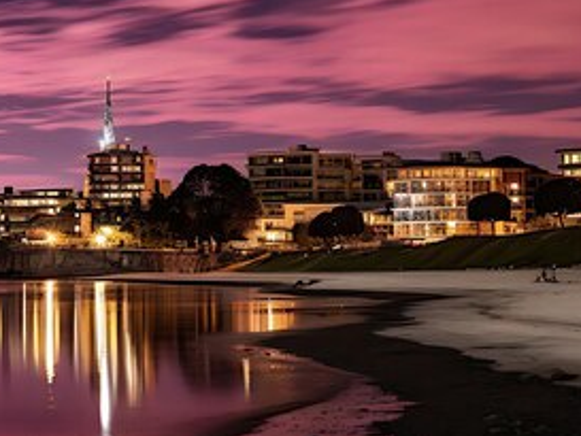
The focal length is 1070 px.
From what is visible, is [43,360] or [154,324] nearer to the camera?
[43,360]

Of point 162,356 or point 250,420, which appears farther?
point 162,356

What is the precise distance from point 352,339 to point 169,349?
816 centimetres

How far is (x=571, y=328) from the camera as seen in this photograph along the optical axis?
4744cm

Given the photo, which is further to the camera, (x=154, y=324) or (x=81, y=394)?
(x=154, y=324)

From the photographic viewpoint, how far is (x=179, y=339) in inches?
2111

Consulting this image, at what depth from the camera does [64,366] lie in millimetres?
40176

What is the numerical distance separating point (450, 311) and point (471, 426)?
43902 millimetres

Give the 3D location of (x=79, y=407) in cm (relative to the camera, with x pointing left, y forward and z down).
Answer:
(572, 2874, 517)

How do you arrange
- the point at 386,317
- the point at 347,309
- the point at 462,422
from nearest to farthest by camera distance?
the point at 462,422 < the point at 386,317 < the point at 347,309

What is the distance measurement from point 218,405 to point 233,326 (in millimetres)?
34581

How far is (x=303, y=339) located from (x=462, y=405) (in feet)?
81.1

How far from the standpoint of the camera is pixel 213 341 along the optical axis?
51535mm

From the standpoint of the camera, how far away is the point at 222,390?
3176cm

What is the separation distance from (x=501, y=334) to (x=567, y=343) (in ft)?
20.0

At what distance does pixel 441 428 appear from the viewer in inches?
879

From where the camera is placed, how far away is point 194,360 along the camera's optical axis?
41718mm

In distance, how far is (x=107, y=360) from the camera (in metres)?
42.7

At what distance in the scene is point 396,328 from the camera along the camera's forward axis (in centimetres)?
5367

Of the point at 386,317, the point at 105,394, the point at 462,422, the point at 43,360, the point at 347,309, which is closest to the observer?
the point at 462,422

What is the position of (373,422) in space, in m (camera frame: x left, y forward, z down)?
(-1.75, 23.83, 4.42)

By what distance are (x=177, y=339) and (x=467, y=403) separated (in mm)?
29418

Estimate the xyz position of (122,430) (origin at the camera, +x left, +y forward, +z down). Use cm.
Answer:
(385, 2433, 487)
